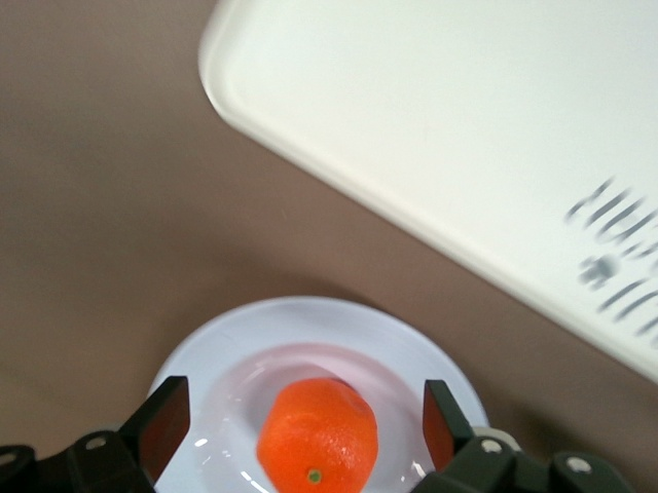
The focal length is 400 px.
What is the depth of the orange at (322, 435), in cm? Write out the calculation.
True size ≈ 6.6 cm
Opposite edges: (260, 435), (377, 435)
Size in the image = 377 - 260 = 117 px
Distance from the camera = focal length × true size / size in the image = 400 × 6.6 / 117 = 22.6 cm
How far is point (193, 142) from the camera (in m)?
0.247
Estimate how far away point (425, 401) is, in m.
0.146
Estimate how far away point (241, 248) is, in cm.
25.7
